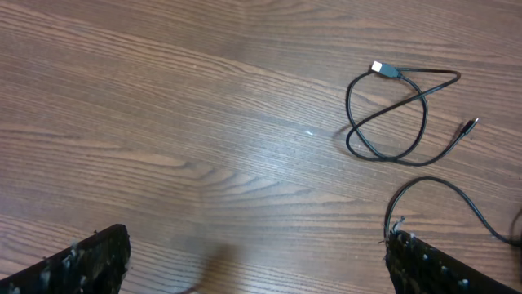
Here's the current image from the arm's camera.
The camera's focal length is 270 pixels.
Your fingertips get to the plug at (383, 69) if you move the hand 19 cm to the right, 0 cm up and 34 cm forward.
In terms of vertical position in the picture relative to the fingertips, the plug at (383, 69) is further up.
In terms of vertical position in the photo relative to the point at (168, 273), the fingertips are further up.
